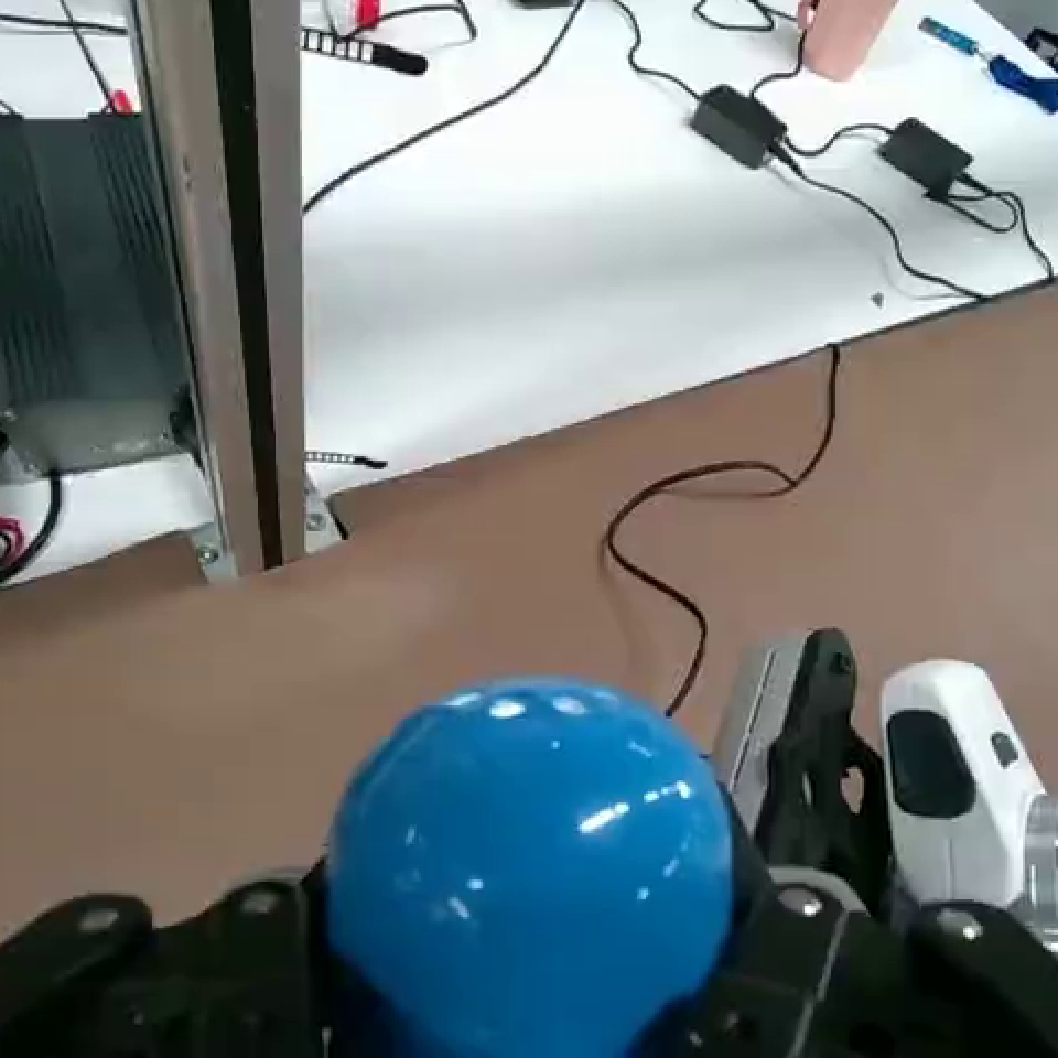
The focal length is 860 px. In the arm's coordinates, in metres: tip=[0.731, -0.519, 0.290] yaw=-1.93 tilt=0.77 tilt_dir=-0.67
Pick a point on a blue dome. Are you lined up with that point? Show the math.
Blue dome: pixel (530, 893)
Going straight down, the gripper lands at: (560, 818)
Offset right in the picture ≈ -0.014 m
Offset up in the picture ≈ -0.025 m
Picture right, in the arm's axes = (cos(yaw), sin(yaw)) = (cos(-1.93), sin(-1.93)) = (-0.352, -0.936)
Picture up, in the arm's axes = (-sin(yaw), cos(yaw)) = (0.936, -0.352)
Move = offset right × picture right + offset up × picture up = -0.014 × (-0.352, -0.936) + (-0.025) × (0.936, -0.352) = (-0.018, 0.022) m
Goal = tip + move = (0.731, -0.519) + (-0.018, 0.022) = (0.713, -0.497) m
Length of the move = √((-0.018)² + 0.022²) = 0.028 m
Lined up (within 0.02 m)? 0.028 ≥ 0.02, so no
